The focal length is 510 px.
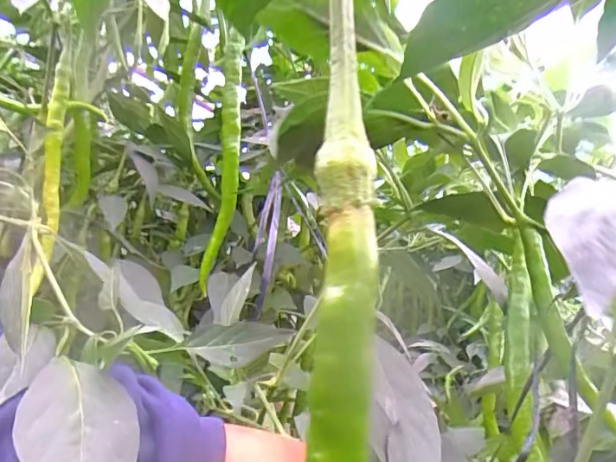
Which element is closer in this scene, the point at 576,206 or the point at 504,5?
the point at 504,5

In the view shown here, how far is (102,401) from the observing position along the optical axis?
0.20m

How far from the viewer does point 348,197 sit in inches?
3.84

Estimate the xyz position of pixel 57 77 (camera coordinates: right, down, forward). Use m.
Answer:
(-0.192, -0.118, 0.395)

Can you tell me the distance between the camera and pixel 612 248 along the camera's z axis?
155 mm

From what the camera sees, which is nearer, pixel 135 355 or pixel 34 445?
pixel 34 445

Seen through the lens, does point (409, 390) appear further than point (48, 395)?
Yes

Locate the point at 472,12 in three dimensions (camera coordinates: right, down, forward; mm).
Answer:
(46, -62, 145)

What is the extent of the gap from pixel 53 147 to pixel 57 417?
0.885ft

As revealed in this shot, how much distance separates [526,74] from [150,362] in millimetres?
254

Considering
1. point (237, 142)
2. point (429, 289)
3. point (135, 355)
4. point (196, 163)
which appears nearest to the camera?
point (135, 355)

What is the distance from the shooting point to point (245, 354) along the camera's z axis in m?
0.30

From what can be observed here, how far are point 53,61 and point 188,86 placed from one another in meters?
0.19

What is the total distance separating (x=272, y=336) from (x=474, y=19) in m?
0.21

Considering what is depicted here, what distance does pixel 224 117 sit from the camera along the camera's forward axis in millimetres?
484

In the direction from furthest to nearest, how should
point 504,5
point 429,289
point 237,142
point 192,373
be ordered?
point 237,142 > point 429,289 > point 192,373 > point 504,5

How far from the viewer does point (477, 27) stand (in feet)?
0.50

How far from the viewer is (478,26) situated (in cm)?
15.2

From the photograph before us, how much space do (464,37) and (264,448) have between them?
0.21 metres

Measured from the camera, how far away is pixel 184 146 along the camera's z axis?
61.2cm

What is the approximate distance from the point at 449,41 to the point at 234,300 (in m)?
0.22

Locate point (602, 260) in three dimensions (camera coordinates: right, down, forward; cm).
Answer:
(8.8, 0.9, 15.3)

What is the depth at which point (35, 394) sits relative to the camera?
0.19m
